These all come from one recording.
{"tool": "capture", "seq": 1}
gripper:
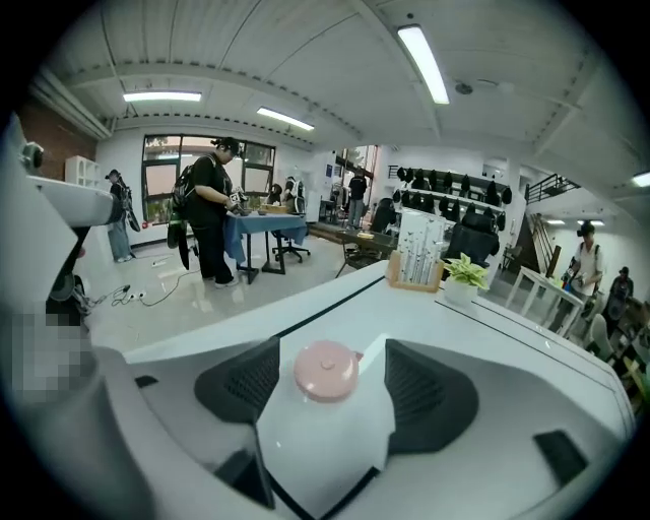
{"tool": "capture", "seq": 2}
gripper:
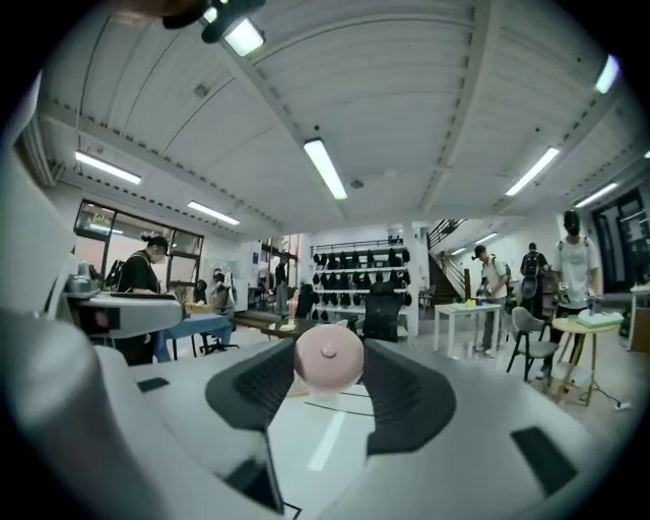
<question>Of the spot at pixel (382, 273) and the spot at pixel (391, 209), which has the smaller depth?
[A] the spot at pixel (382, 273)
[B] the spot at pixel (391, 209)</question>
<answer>A</answer>
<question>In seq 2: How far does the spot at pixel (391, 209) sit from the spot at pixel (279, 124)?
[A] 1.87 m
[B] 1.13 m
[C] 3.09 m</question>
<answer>C</answer>
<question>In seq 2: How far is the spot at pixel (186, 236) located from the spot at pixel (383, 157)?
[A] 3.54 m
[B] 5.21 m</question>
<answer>B</answer>
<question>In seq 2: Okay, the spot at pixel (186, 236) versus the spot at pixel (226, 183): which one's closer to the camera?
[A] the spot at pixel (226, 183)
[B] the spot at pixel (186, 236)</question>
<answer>A</answer>
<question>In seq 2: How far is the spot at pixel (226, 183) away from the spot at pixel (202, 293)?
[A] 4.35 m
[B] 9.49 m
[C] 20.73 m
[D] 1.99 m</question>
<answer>D</answer>
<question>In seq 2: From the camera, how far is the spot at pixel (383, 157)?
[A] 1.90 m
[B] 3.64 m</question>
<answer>A</answer>
